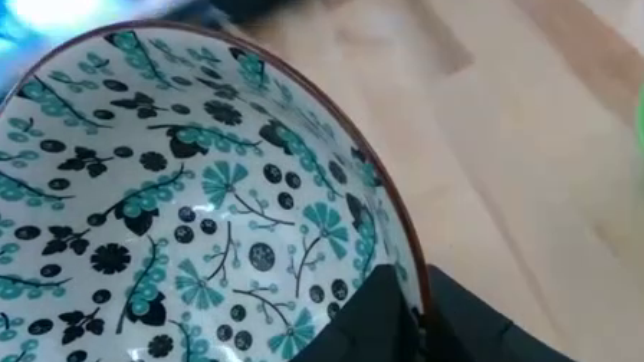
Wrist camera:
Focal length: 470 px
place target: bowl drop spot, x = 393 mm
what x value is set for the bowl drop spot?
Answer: 393 mm
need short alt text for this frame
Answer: A white bowl with a teal and black floral pattern and a brown rim, seen above a light wood surface.
Can you measure the bowl at (x=260, y=257) to point (x=545, y=29) (mm)?
Answer: 284 mm.
point (x=545, y=29) vs point (x=40, y=109), which is further away
Answer: Point (x=545, y=29).
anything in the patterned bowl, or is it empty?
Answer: looks empty
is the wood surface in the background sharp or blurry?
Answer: a bit blurry
Out of point (x=347, y=28) and the bowl at (x=260, y=257), which one is the farther away?
Answer: Point (x=347, y=28).
the depth at point (x=377, y=349) (mm)?
Answer: 64 mm.
